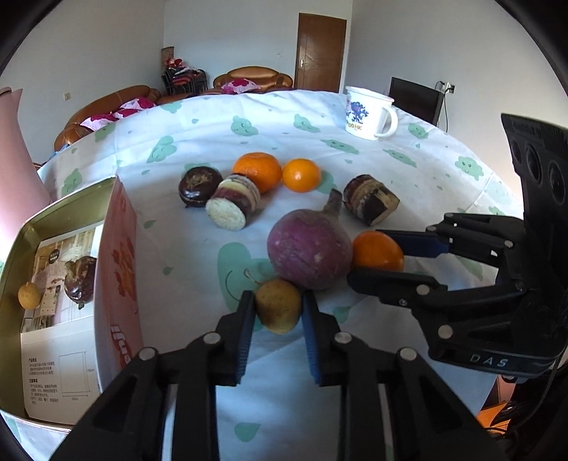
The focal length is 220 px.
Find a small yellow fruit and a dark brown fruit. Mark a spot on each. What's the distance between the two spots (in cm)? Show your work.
Small yellow fruit: at (279, 300), depth ≈ 10.7 cm
Dark brown fruit: at (198, 184), depth ≈ 17.8 cm
Gap in the image plane ≈ 10.7 cm
Depth gap = 17.8 - 10.7 = 7.1 cm
Distance = sqrt(gap in the image plane^2 + depth gap^2) = sqrt(10.7^2 + 7.1^2) = 12.8 cm
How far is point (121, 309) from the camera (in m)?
0.095
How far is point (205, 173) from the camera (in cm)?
18.6
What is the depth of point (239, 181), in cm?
16.3
